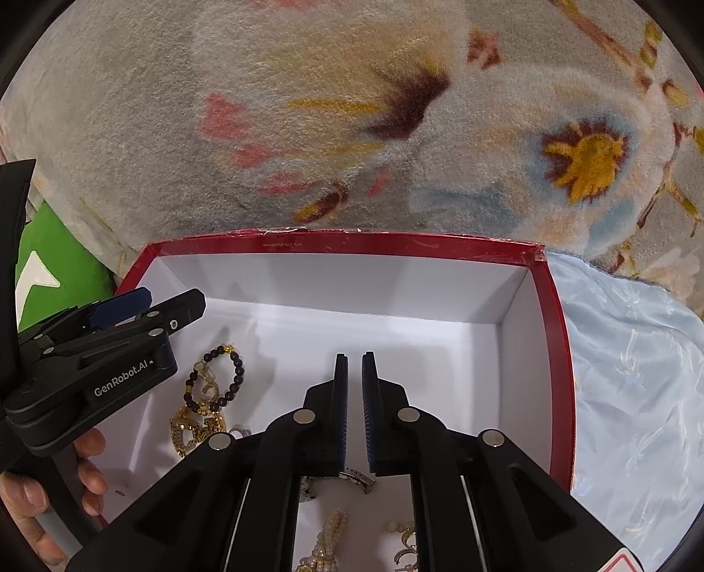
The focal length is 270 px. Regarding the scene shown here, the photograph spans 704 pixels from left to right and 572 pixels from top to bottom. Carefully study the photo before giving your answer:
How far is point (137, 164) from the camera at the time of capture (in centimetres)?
16.4

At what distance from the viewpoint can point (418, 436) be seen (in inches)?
2.62

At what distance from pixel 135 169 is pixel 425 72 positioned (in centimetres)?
24.4

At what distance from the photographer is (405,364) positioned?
7.61 inches

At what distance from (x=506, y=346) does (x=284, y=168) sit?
199 millimetres

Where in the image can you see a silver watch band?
(357, 478)

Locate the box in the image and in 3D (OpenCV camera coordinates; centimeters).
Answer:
(559, 352), at (9.4, 2.6, 9.7)

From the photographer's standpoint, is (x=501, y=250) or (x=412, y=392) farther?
(x=412, y=392)

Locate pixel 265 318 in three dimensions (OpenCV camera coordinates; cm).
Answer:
(-8.0, 2.1, 23.9)

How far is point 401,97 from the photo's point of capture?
0.12m

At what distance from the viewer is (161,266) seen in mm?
226

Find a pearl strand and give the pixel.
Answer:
[328, 541]

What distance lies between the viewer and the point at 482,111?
4.41 inches

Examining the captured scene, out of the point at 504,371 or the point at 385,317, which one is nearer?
the point at 504,371

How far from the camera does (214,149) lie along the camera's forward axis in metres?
0.16

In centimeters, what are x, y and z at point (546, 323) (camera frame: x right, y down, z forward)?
(9.8, 1.4, 11.3)

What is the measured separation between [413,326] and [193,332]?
0.711 feet

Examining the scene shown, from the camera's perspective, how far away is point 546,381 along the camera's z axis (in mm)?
104

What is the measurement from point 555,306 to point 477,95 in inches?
4.55

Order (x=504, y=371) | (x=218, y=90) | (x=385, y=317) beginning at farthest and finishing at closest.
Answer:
(x=385, y=317), (x=504, y=371), (x=218, y=90)
